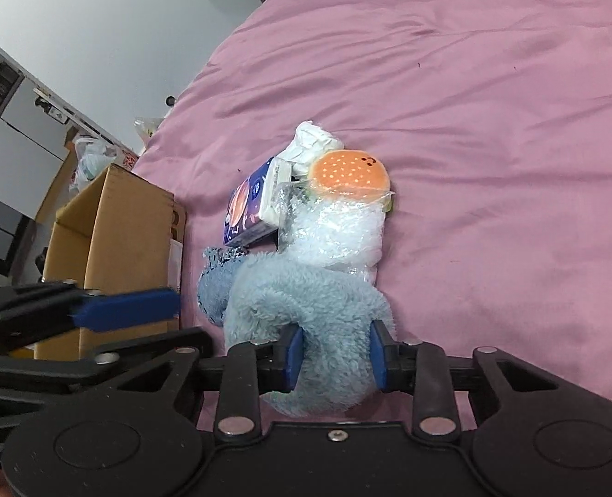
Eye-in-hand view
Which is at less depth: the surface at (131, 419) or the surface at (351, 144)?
surface at (131, 419)
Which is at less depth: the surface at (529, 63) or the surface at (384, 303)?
surface at (384, 303)
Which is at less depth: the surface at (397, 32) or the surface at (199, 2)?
surface at (397, 32)
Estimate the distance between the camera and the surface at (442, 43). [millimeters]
252
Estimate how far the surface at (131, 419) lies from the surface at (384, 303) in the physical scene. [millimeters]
113
